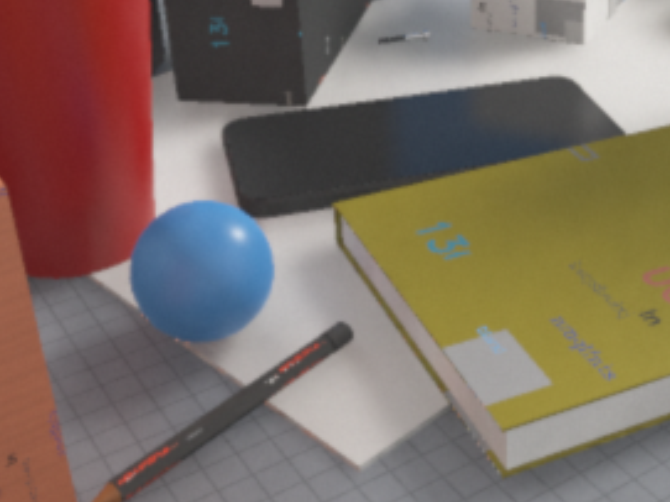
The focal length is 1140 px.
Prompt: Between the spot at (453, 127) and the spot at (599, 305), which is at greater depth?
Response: The spot at (453, 127).

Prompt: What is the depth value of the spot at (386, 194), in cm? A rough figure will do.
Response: 40cm.

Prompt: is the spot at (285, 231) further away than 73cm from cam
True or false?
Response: False.

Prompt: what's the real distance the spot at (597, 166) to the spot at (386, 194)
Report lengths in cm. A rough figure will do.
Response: 8cm.

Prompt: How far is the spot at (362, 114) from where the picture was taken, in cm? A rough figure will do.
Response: 47cm.

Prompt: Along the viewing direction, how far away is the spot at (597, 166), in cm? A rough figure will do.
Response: 40cm.

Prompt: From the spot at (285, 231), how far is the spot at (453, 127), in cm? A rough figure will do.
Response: 9cm.

